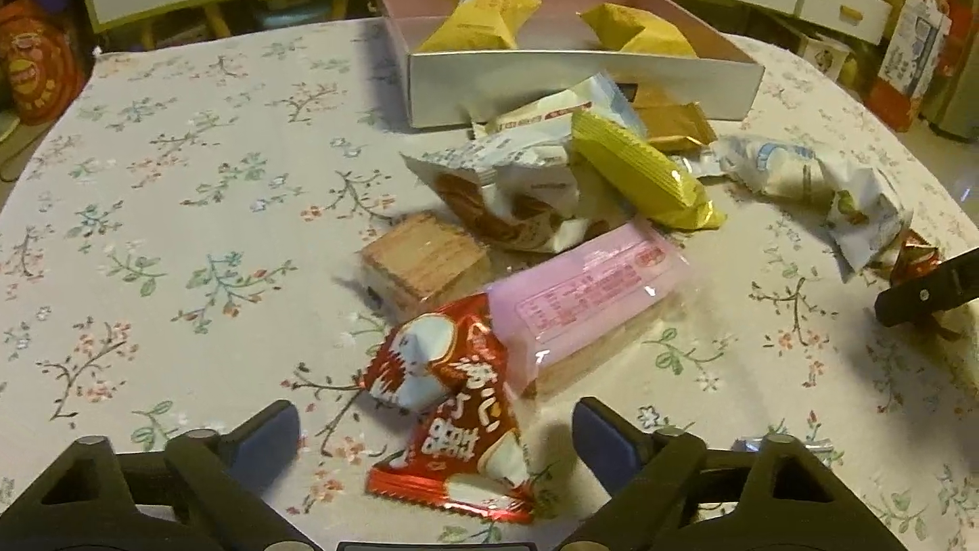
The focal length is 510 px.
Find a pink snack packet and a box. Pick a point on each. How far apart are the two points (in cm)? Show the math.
Pink snack packet: at (556, 307), depth ≈ 16.8 cm
Box: at (469, 87), depth ≈ 26.5 cm
Offset across the image ≈ 11.9 cm
Depth offset = 26.5 − 16.8 = 9.7 cm
Distance = √(offset across the image² + depth offset²) = √(11.9² + 9.7²) = 15.4 cm
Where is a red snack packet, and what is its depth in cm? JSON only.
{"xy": [465, 460], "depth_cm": 14.2}
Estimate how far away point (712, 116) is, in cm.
30.5
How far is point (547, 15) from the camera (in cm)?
41.9
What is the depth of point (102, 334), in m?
0.186
